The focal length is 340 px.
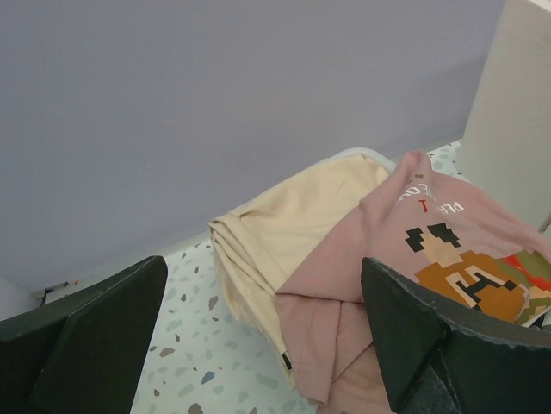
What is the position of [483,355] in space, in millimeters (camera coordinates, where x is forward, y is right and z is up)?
(61, 37, -27)

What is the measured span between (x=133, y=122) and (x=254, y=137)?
164mm

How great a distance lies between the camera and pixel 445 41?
0.477m

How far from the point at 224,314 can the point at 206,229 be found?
0.170 metres

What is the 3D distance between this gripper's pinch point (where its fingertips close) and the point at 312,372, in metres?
0.160

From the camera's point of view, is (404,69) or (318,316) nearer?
(318,316)

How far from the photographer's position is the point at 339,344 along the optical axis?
11.01 inches

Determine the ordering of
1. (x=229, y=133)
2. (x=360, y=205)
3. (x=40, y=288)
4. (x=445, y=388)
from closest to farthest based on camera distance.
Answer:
(x=445, y=388)
(x=360, y=205)
(x=229, y=133)
(x=40, y=288)

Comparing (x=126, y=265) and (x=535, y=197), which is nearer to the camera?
(x=535, y=197)

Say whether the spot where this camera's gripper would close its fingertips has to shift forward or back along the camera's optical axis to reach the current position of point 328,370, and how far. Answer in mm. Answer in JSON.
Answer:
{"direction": "forward", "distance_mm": 115}

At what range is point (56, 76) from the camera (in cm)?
35.5

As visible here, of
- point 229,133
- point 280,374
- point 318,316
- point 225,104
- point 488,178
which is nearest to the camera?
point 318,316

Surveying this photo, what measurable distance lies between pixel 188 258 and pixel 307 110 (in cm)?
29.9

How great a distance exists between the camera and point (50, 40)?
33.1cm

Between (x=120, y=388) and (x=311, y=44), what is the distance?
418 mm

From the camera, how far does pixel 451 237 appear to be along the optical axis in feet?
1.031

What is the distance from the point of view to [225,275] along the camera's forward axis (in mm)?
376

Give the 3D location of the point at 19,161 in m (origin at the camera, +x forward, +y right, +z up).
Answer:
(0.406, -0.321, 0.059)

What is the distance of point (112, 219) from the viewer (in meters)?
0.514

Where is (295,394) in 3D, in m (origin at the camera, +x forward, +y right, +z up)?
(0.395, 0.018, -0.219)

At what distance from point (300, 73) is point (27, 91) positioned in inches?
12.44

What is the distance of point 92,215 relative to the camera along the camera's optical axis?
19.55 inches

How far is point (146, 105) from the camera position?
16.06 inches

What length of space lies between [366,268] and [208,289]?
1.321 feet

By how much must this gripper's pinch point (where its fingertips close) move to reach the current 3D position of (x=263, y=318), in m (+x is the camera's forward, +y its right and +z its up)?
(0.168, -0.009, -0.078)

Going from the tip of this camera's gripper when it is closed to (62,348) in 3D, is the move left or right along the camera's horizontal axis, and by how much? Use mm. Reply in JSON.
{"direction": "left", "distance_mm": 43}
